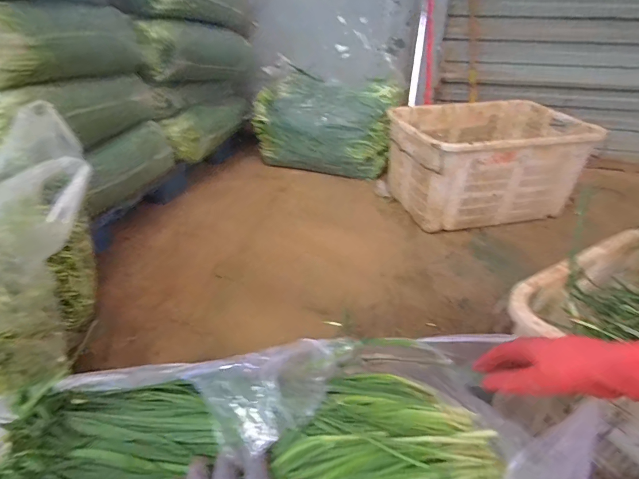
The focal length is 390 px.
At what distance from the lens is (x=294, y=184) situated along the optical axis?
168.2 centimetres

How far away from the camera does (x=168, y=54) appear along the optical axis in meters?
1.363

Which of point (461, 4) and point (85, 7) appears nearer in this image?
point (85, 7)

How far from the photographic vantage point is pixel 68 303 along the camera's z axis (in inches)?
36.39

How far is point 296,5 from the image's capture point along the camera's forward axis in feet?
5.497

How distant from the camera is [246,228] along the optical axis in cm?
145.5

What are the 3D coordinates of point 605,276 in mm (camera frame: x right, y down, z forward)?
(566, 73, 772)

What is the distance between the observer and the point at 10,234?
26.07 inches

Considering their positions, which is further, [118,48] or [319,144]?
[319,144]

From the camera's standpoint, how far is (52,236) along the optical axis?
0.733m

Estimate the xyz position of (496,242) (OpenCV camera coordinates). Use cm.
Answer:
(61.9, 0.9, 136.1)

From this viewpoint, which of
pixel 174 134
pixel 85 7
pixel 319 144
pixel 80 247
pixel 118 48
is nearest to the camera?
pixel 80 247

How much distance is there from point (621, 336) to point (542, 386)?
337 mm

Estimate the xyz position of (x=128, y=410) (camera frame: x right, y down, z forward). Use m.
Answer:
(-0.204, 0.183, 0.417)

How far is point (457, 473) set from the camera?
0.349 metres

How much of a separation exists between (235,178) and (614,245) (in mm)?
1377

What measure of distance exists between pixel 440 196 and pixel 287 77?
83.8 cm

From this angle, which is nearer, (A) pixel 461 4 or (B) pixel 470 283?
(B) pixel 470 283

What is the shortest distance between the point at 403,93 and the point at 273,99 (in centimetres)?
55.8

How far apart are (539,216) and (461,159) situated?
491 millimetres

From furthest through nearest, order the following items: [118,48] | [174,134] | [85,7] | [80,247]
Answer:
[174,134]
[118,48]
[85,7]
[80,247]

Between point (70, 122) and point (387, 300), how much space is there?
101.1 cm

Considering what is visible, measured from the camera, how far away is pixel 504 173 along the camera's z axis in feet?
4.207
